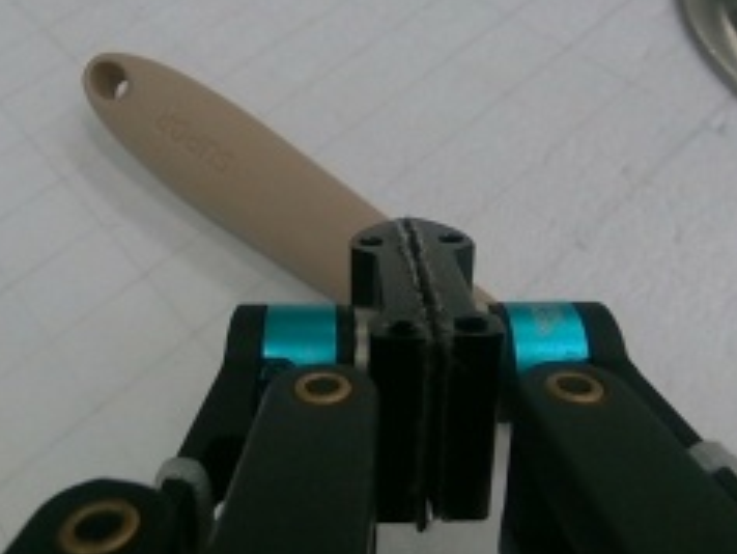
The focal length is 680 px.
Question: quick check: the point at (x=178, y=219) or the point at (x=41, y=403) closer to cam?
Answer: the point at (x=41, y=403)

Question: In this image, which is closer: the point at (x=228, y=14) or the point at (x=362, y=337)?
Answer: the point at (x=362, y=337)

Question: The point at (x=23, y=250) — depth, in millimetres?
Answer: 152 mm

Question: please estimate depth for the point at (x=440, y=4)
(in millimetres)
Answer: 188 mm

